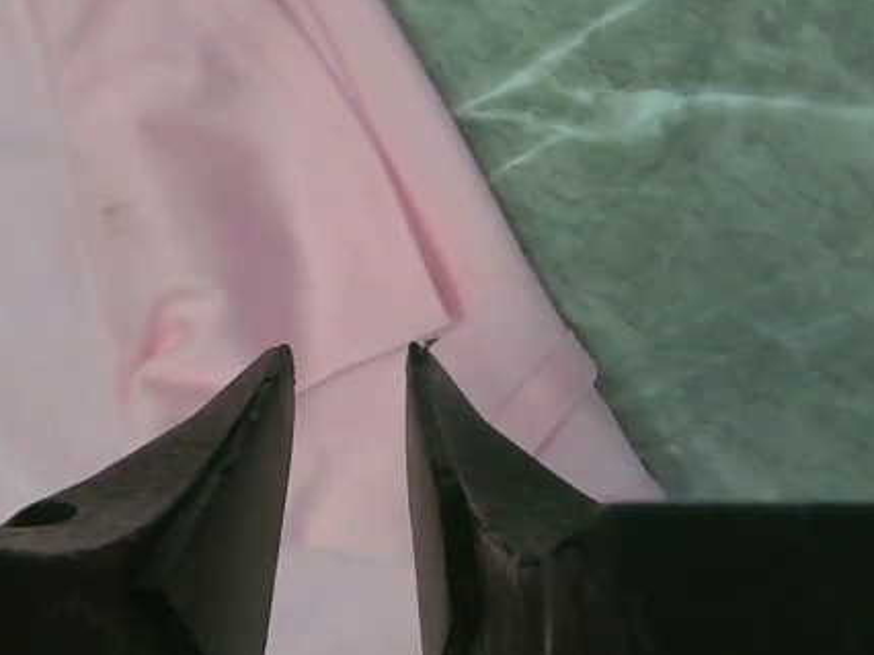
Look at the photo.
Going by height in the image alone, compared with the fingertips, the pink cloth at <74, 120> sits higher.
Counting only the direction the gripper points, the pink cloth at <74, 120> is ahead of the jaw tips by 11.1 centimeters.
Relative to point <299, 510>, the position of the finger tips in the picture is higher.
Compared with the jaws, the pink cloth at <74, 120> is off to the left.
